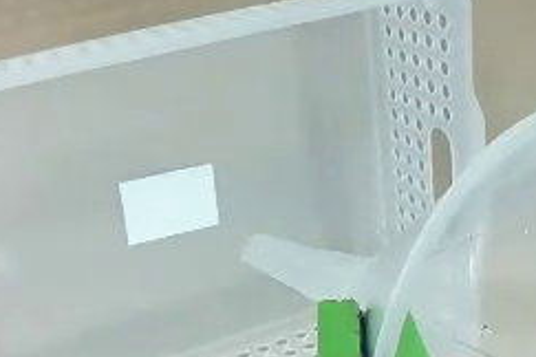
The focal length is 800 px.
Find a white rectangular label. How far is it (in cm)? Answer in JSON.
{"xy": [175, 201], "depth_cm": 41.5}
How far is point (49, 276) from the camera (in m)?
0.393
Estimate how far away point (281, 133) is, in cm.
43.3
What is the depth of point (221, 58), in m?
0.404
